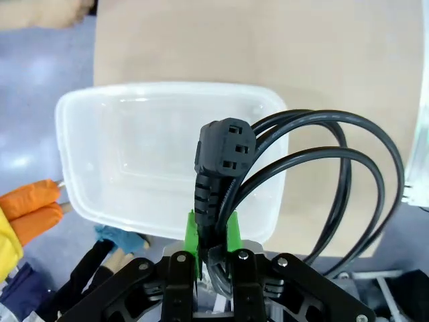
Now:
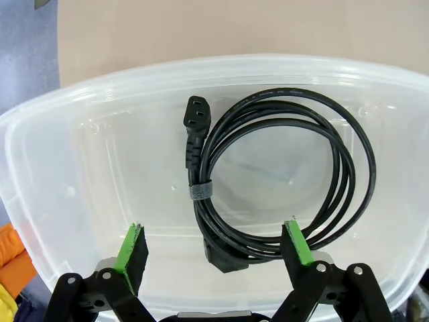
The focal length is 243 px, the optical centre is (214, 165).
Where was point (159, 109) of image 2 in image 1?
[144, 102]
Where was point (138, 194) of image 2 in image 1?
[128, 148]
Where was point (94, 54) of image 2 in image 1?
[115, 67]
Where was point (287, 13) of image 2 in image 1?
[216, 52]
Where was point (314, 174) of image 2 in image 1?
hidden
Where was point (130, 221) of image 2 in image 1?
[123, 167]
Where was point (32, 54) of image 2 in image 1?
[71, 43]
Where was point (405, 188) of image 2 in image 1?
[307, 173]
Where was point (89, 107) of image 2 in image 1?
[108, 96]
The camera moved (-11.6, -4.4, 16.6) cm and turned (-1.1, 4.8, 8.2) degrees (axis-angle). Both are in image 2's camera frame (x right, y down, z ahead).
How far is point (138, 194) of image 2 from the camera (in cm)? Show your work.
Same point in image 1: (128, 148)
Lens distortion: small
Without the rotation = (128, 148) rotated by (1.1, -4.8, -8.2) degrees = (102, 157)
Disparity in y = 157 - 194 = -37 px
Pixels from centre = 157 - 165 = -8 px
Depth = (focal length × move down - pixels from centre × move ahead) / disparity = (243 × (-4.4) - (-8) × 16.6) / (-37) = (-1069.2 - (-132.8)) / (-37) = -936.4 / (-37) = 25.3 cm
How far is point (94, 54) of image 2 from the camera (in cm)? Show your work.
Same point in image 1: (115, 67)
Lens distortion: too large to triangulate
Depth by eye ≈ 20.1 cm
